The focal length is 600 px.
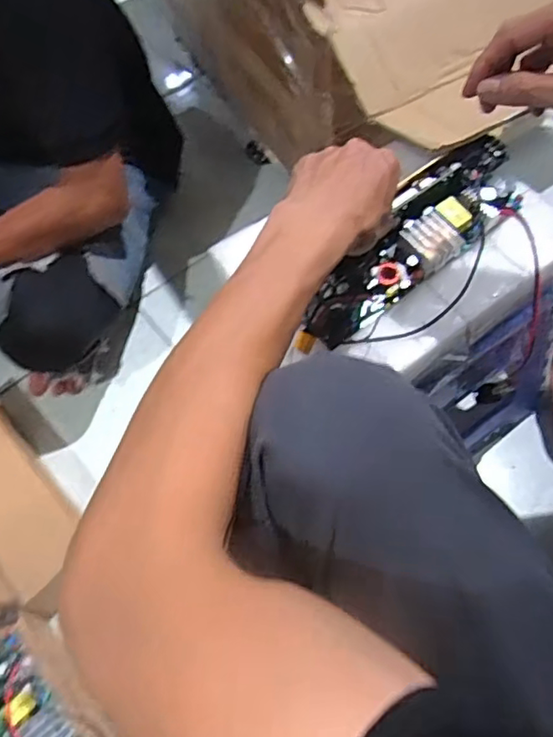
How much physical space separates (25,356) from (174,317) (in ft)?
0.743

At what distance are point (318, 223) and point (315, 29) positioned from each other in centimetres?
31.9

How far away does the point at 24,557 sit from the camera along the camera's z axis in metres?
0.700

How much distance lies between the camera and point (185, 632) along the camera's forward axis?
209 mm

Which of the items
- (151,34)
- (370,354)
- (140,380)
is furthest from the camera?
(151,34)

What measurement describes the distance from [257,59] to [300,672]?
72.3 centimetres

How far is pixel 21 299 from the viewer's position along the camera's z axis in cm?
71.7

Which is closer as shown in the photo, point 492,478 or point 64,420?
point 492,478

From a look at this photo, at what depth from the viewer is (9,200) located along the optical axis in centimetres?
86.6

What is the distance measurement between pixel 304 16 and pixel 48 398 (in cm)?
58.9

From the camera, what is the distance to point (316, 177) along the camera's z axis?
0.402 m

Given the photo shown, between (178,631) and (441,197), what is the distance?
16.78 inches

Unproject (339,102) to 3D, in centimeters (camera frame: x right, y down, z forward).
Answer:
(7.0, -29.7, 65.3)

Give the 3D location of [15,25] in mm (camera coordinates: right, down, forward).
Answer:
(-289, -382, 668)

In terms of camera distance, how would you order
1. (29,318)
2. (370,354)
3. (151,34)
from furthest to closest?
(151,34) > (29,318) > (370,354)

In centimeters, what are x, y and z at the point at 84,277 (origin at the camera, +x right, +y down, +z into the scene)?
(-23.5, -11.4, 75.0)

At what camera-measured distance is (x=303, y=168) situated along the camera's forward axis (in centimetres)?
42.1

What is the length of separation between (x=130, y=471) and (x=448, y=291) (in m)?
0.342

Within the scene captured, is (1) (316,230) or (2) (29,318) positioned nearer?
(1) (316,230)

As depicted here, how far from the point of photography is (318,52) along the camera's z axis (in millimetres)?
597

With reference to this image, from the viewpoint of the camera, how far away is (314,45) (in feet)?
1.951

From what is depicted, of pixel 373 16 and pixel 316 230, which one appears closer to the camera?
pixel 316 230

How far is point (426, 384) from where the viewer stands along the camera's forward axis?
1.740 ft
